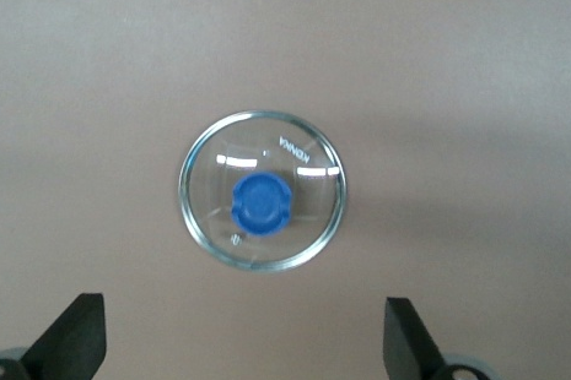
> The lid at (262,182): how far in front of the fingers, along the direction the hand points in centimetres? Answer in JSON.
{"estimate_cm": 28.1}
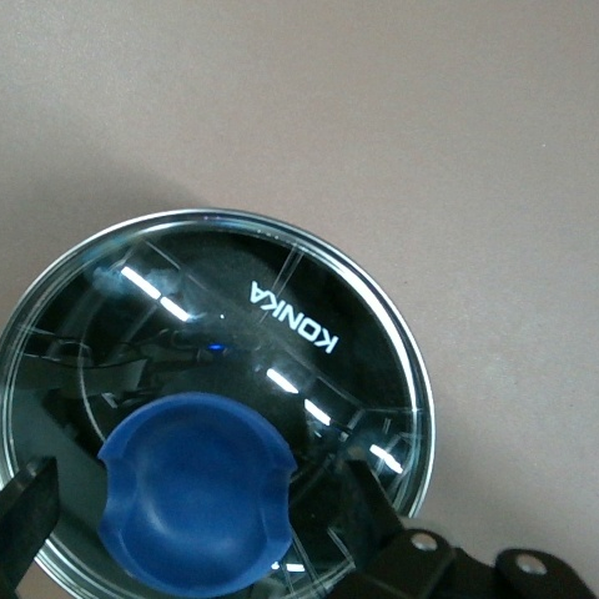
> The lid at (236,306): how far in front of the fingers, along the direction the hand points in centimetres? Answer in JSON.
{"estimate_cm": 2.9}
